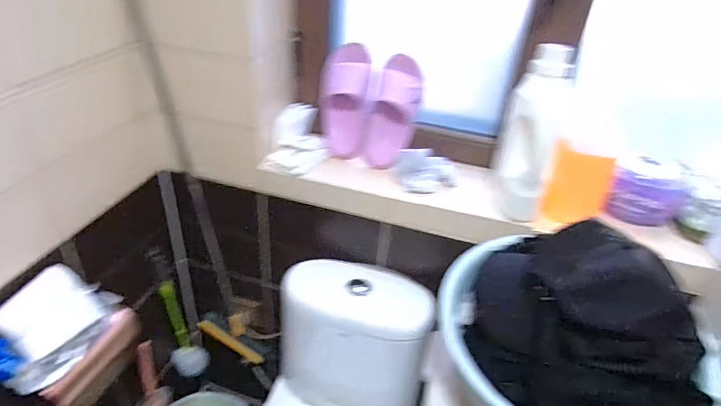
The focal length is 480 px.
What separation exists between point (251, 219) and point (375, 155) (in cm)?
34.8

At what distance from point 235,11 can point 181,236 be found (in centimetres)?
63.2

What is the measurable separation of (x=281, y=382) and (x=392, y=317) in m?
0.371

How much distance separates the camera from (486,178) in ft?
3.396

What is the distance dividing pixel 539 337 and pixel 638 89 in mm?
929

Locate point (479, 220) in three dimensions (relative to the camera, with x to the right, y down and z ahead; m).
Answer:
(0.252, 0.037, 1.005)

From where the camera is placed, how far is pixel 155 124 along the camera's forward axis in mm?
1138

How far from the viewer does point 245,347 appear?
1.407 meters

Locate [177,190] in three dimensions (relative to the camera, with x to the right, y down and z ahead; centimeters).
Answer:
(-45.9, -3.3, 119.6)

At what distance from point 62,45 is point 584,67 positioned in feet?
4.256

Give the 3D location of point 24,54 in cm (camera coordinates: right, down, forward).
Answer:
(-54.4, -24.1, 77.2)

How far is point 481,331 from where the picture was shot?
28.47 inches

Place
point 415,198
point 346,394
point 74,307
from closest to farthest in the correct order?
point 74,307, point 415,198, point 346,394

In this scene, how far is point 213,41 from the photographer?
0.949 meters

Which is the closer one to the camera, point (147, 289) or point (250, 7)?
point (250, 7)

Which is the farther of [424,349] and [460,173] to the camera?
[460,173]

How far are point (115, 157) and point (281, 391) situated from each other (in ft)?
2.232

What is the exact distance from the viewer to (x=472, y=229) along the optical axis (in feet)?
3.332

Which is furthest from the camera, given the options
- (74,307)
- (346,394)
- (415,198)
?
(346,394)

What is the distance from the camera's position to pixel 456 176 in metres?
1.051

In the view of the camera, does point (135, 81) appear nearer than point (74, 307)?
No

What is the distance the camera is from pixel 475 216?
3.309ft

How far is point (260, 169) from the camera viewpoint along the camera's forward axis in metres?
1.056
